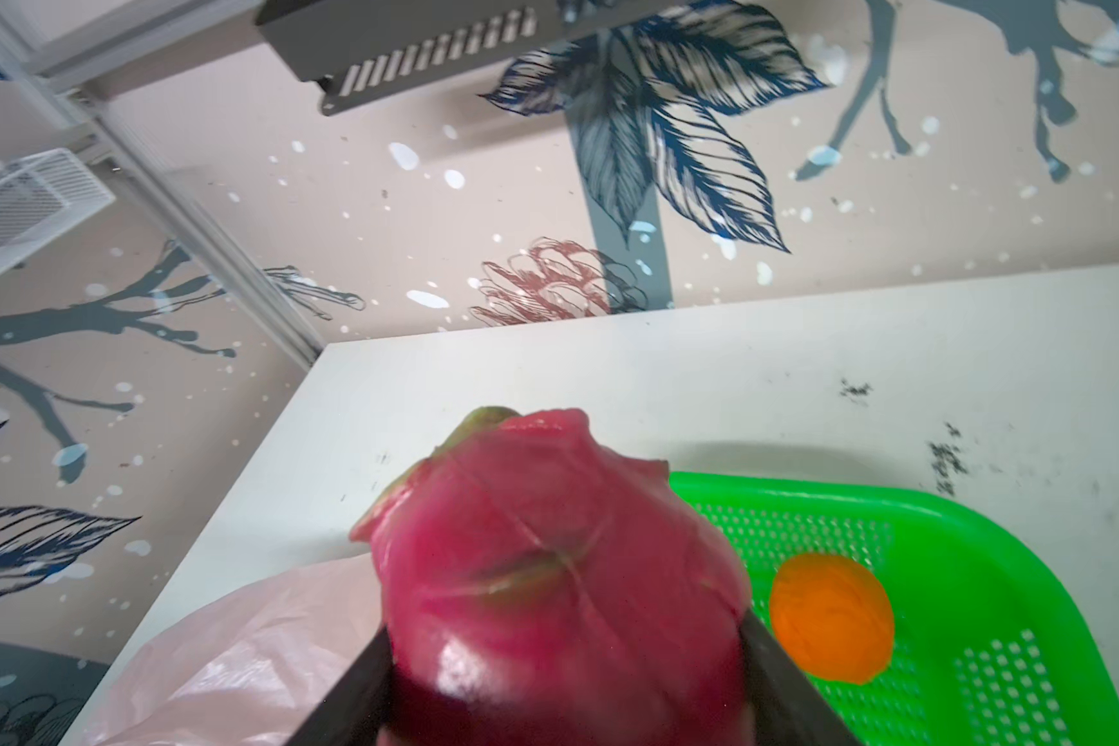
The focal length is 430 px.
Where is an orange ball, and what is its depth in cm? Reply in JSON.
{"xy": [831, 615], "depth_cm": 26.3}
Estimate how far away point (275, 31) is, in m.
0.284
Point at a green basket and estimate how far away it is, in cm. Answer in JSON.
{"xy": [995, 696], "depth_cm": 24.6}
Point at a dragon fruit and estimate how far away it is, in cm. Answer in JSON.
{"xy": [565, 591], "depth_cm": 6.9}
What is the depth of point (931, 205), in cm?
45.2
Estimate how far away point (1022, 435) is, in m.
0.365
